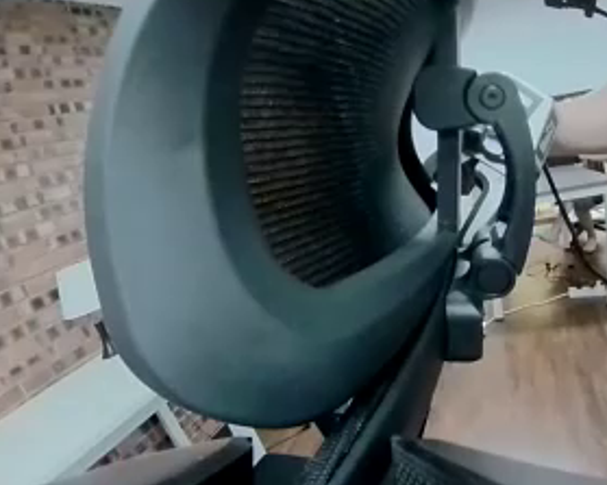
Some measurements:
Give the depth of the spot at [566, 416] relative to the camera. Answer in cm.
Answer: 93.0
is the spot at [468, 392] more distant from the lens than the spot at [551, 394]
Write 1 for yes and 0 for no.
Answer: 1
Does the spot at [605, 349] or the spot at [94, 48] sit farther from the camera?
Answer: spot at [94, 48]
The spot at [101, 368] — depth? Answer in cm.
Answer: 100.4
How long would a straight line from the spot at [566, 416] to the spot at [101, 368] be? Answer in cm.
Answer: 174.5
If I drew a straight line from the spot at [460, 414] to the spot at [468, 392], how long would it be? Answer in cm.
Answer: 14.4
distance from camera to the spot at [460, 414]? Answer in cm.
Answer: 117.5
